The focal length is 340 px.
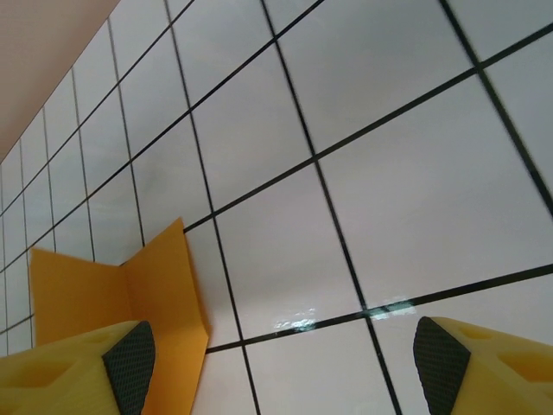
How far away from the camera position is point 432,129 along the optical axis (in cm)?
18.1

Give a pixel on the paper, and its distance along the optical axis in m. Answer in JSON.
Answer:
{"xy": [160, 285], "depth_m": 0.311}

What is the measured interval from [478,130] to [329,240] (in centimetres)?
9.9

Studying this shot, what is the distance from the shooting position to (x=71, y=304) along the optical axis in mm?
298

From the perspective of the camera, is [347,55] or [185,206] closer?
[347,55]

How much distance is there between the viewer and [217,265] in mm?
269

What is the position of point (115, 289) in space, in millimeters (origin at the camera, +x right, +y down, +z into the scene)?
(-158, 77, 334)

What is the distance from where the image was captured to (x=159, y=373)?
302mm

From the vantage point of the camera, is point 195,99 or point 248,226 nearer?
point 248,226

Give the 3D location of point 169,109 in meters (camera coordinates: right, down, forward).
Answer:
(-0.101, -0.096, 0.323)

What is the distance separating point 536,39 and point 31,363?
0.221m

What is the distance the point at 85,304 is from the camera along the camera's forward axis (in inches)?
12.09

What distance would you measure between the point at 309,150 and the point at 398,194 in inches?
2.62

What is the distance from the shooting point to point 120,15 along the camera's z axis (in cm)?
39.4

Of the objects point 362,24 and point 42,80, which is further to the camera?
point 42,80

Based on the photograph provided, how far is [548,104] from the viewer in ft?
0.499

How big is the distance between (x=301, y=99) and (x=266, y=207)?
0.078 m

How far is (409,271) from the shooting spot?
18.2cm
